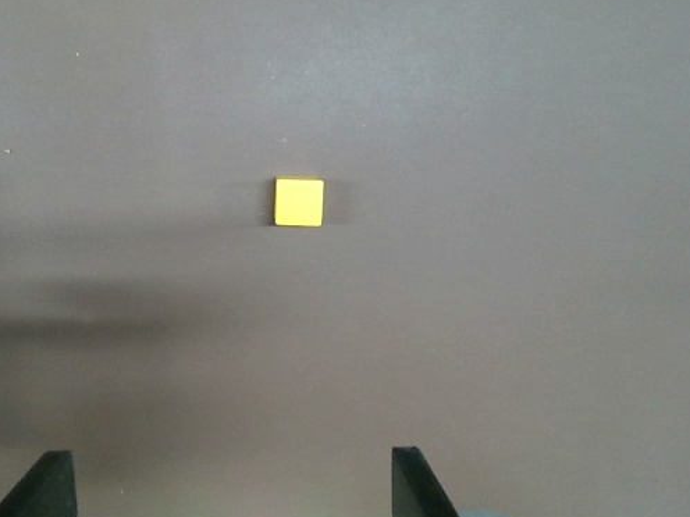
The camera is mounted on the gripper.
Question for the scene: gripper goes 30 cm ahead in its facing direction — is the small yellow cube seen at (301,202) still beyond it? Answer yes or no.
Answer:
Yes.
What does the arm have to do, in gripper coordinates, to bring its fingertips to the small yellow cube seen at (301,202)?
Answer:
The hand-frame displacement from the fingertips to the small yellow cube seen at (301,202) is 2.0 in to the right, 3.0 in up and 17.3 in forward.
